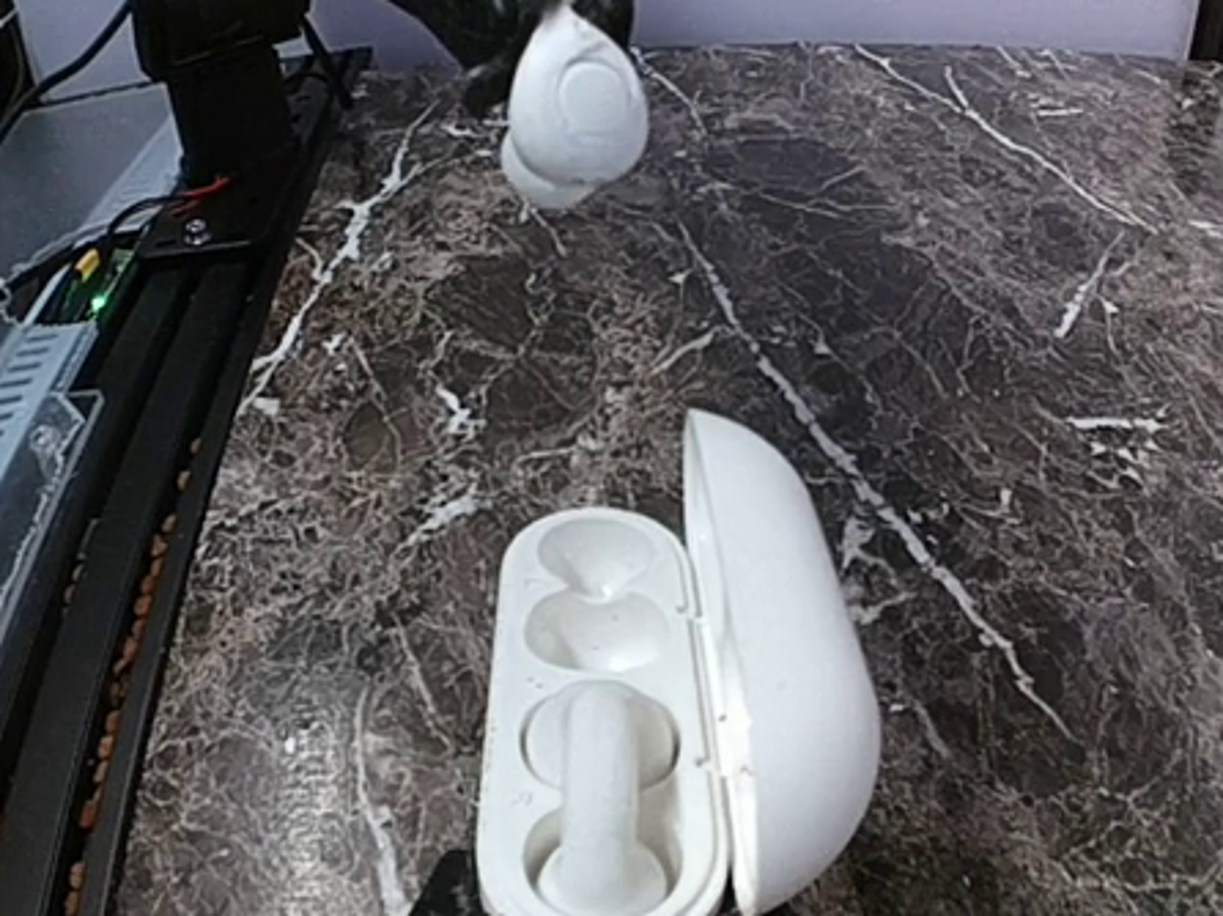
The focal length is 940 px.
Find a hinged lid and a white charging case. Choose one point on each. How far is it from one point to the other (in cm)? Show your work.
Hinged lid: at (793, 697), depth ~ 7.9 cm
White charging case: at (725, 632), depth ~ 8.9 cm
Difference across the image ~ 0.6 cm
Depth difference = 8.9 - 7.9 = 1.0 cm
Total distance = sqrt(difference across the image**2 + depth difference**2) = sqrt(0.6**2 + 1.0**2) = 1.2 cm
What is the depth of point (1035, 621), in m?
0.243
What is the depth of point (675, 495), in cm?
28.8
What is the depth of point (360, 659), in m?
0.245
